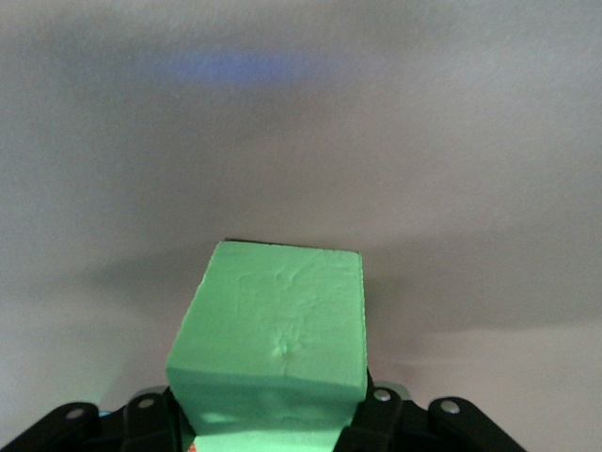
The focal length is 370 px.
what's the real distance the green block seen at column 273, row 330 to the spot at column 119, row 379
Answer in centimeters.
approximately 17.1 centimeters
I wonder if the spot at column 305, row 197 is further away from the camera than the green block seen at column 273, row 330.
yes
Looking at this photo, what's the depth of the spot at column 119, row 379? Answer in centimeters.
approximately 22.9 centimeters
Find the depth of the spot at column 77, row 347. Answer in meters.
approximately 0.216 meters
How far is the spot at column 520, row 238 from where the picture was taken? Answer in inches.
approximately 5.4 inches
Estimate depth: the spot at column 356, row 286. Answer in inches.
approximately 5.1 inches
